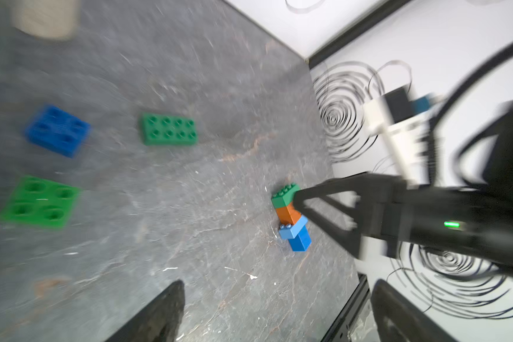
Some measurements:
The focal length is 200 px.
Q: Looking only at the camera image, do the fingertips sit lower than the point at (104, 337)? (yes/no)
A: No
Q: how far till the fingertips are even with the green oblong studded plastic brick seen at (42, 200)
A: About 2.6 inches
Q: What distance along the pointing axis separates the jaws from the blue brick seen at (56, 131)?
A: About 4.5 inches
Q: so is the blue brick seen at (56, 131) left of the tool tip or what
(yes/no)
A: Yes
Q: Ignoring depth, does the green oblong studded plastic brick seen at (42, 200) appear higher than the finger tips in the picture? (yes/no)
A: Yes
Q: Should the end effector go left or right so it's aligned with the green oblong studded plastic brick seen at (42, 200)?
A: Left
